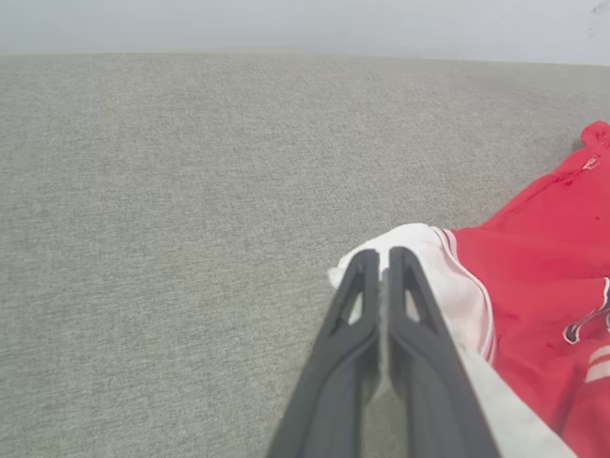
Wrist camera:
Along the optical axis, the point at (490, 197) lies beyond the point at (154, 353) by 95 mm.
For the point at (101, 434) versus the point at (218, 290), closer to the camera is the point at (101, 434).
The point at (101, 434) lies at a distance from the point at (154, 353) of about 39 mm.
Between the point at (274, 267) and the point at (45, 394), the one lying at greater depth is the point at (274, 267).
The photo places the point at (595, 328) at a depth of 237 mm.
